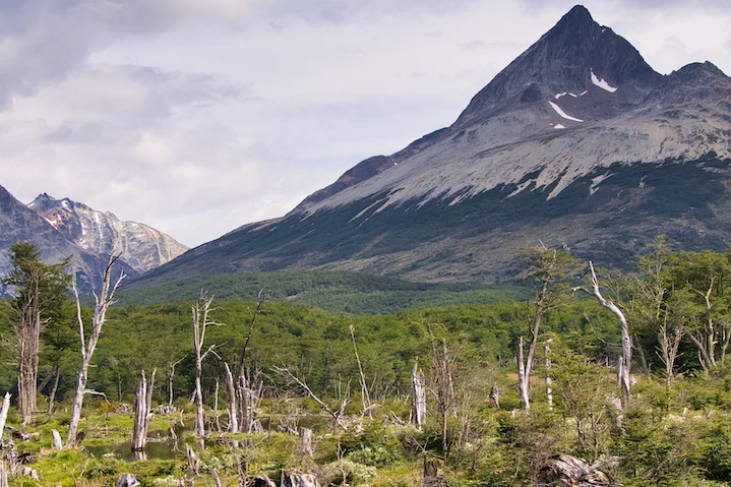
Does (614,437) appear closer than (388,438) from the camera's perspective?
Yes

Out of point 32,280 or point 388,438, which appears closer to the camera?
point 388,438

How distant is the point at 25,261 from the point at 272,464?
124 ft

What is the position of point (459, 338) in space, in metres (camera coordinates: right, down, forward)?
(4.30, 4.39, 33.28)

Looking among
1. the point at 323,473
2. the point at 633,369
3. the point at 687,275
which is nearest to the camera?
the point at 323,473

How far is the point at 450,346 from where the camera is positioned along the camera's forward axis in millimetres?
28792

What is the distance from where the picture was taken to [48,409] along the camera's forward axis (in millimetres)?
65722

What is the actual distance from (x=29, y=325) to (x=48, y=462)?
21978mm

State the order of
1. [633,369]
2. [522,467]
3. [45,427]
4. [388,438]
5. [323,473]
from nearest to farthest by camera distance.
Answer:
[522,467] → [323,473] → [388,438] → [45,427] → [633,369]

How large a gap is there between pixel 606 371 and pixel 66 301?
53.0 meters

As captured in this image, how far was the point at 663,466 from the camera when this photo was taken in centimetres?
1454

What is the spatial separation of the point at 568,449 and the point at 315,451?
1220cm

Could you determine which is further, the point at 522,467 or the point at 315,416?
the point at 315,416

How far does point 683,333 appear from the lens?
5348 centimetres

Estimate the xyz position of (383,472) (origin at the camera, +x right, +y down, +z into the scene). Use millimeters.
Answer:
(552, 6917, 21550)

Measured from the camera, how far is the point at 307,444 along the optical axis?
2510cm

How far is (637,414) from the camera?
801 inches

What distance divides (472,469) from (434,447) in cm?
655

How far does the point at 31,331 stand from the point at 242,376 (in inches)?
724

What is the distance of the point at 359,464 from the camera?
2173cm

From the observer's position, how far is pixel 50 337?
60764 mm

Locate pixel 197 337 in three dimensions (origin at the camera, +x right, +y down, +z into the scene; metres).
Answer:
(-9.99, 5.64, 43.24)

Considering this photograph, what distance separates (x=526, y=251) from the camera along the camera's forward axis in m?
40.0
